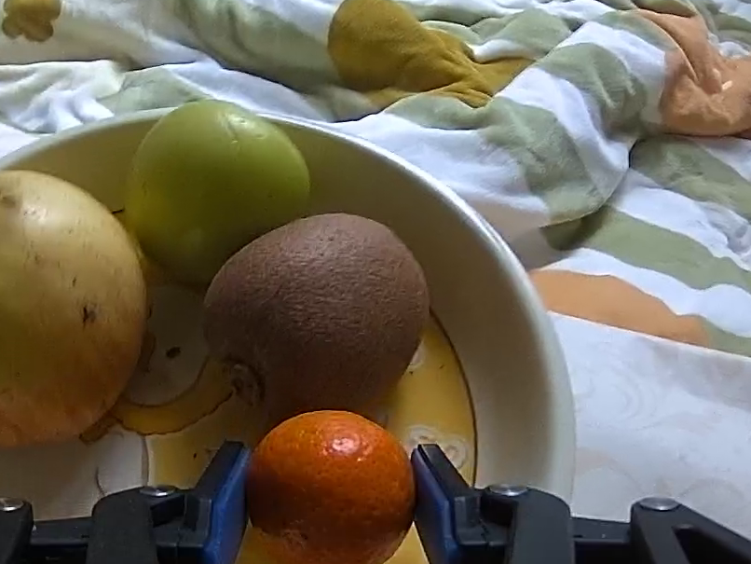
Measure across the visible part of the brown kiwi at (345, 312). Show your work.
True size ≈ 5.7 cm
Edge pixels: (204, 326), (428, 304)
Size in pixels = √((428 - 204)² + (326 - 304)²) = 225 px
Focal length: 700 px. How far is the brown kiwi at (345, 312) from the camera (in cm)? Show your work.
Depth = focal length · true size / size in pixels = 700 · 5.7 / 225 = 17.7 cm
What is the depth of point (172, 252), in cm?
18.8
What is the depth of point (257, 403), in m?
0.17
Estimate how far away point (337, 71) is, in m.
0.58
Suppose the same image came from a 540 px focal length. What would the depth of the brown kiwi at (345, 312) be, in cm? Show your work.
Depth = focal length · true size / size in pixels = 540 · 5.7 / 225 = 13.7 cm
